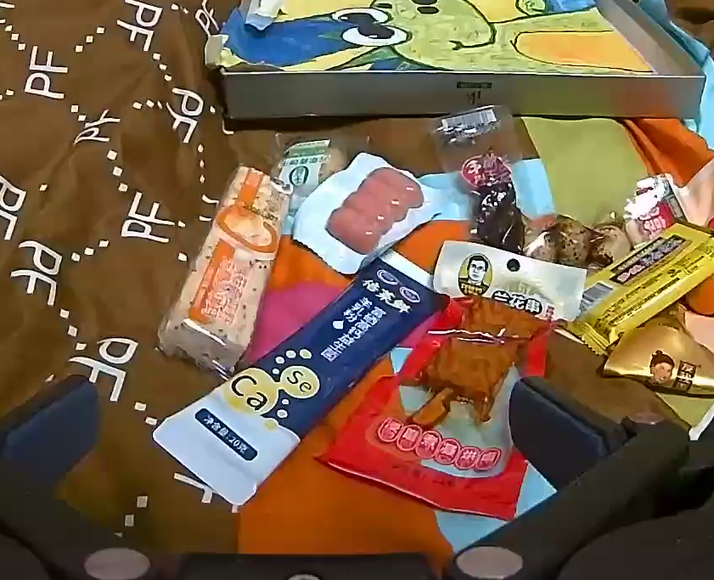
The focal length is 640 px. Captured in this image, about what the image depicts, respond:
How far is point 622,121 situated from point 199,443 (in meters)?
0.36

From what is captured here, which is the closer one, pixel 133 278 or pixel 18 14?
pixel 133 278

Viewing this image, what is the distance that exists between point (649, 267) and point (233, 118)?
294 millimetres

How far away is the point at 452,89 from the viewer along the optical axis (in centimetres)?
39.9

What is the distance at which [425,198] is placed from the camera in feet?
1.23

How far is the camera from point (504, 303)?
329mm

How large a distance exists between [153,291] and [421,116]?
223mm

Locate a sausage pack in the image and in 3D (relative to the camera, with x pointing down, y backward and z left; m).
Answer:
[370,206], at (-0.046, -0.352, -0.008)

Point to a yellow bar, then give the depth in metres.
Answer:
(659,275), 0.315 metres

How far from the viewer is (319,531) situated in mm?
211

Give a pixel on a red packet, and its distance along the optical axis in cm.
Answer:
(459, 398), 28.2 cm

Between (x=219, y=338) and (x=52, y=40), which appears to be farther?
(x=52, y=40)

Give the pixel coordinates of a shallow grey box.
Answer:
[467, 97]

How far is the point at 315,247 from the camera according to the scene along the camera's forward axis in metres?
0.34

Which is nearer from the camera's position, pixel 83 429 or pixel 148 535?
pixel 83 429

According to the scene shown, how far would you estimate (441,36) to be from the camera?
50.5 cm

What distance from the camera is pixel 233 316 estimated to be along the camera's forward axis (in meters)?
0.27

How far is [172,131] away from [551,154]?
0.24 meters

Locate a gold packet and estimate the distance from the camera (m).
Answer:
(666, 364), 0.272 m

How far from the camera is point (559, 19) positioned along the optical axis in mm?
540

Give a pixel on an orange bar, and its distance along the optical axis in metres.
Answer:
(230, 268), 0.288 metres

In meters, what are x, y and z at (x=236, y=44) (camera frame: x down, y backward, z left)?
(-0.178, -0.434, 0.087)

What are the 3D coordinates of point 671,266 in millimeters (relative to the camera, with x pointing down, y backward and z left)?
(-10, -314, -170)
